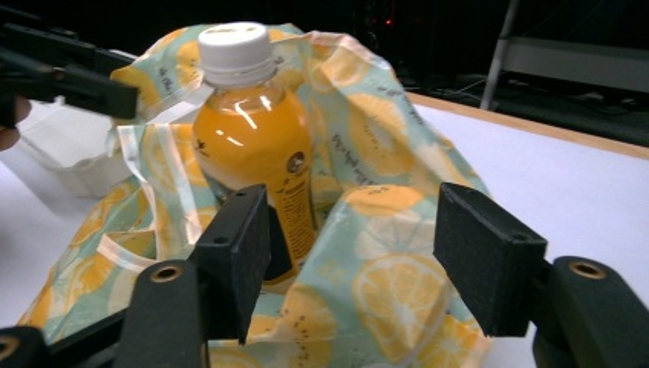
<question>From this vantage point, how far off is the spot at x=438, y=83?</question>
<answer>The spot at x=438, y=83 appears at a camera distance of 183.6cm.</answer>
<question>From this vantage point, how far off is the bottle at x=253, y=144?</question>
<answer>The bottle at x=253, y=144 appears at a camera distance of 14.3cm.</answer>
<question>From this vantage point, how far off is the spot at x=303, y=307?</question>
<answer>The spot at x=303, y=307 appears at a camera distance of 13.3cm.</answer>
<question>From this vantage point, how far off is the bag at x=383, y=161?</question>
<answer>The bag at x=383, y=161 appears at a camera distance of 18.3cm.</answer>
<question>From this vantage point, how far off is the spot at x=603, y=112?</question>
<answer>The spot at x=603, y=112 appears at a camera distance of 163.4cm.</answer>
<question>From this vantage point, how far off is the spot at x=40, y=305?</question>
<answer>The spot at x=40, y=305 appears at a camera distance of 17.0cm.</answer>
